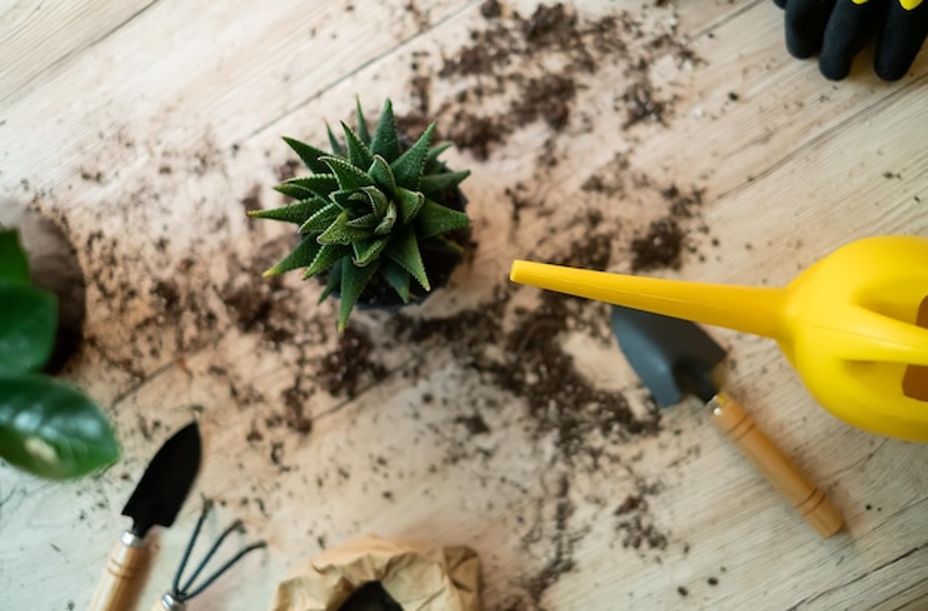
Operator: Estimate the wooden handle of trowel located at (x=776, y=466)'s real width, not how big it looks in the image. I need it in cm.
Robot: 1.7 centimeters or so.
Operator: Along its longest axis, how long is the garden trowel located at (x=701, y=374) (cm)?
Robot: Around 19.3 centimeters long.
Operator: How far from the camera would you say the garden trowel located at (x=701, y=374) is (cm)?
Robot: About 72.9 centimeters.
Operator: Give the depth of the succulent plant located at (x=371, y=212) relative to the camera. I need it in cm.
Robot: Looks like 64.7 centimeters.
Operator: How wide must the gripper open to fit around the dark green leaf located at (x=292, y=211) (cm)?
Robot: Close to 1.1 centimeters.
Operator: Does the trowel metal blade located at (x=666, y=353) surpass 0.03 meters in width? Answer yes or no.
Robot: yes
